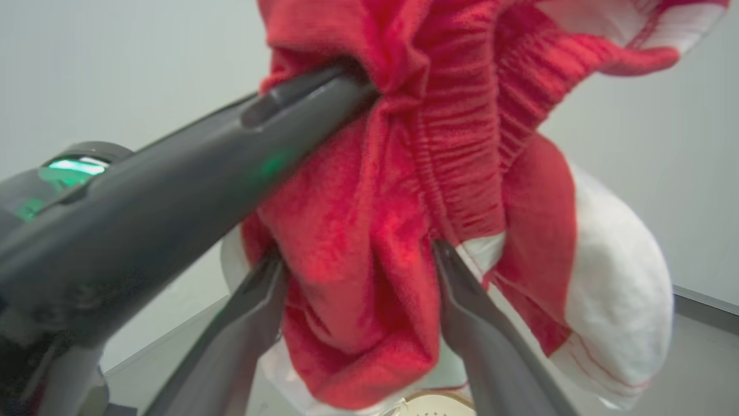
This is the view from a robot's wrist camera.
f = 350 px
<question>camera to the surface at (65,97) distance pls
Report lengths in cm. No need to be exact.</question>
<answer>49 cm</answer>
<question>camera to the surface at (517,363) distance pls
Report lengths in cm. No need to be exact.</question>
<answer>7 cm</answer>
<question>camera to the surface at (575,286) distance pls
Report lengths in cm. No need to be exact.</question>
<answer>11 cm</answer>
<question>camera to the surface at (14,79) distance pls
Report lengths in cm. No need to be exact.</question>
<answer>43 cm</answer>
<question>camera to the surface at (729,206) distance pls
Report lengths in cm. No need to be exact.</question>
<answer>57 cm</answer>
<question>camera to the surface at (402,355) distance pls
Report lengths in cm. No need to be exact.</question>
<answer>10 cm</answer>
